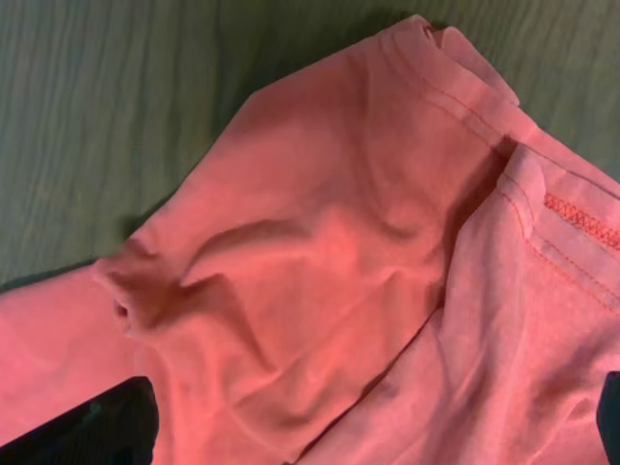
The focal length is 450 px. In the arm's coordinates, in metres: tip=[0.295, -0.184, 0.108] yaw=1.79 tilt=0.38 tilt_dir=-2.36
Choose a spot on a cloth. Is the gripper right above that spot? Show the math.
Cloth: pixel (382, 295)
Going straight down, the gripper lands at: (428, 296)
Gap right in the image ~ -0.022 m
Gap up in the image ~ 0.000 m
Image right, in the arm's axes = (cos(yaw), sin(yaw)) = (cos(1.79), sin(1.79)) = (-0.217, 0.976)
Image up, in the arm's axes = (-sin(yaw), cos(yaw)) = (-0.976, -0.217)
Move = gap right * image right + gap up * image up = -0.022 * (-0.217, 0.976) + 0.000 * (-0.976, -0.217) = (0.005, -0.021) m
Target = tip + move = (0.295, -0.184) + (0.005, -0.021) = (0.300, -0.205) m
Distance to move = sqrt(0.005**2 + (-0.021)**2) = 0.022 m
Lined up (within 0.02 m)? 0.022 >= 0.02, so no
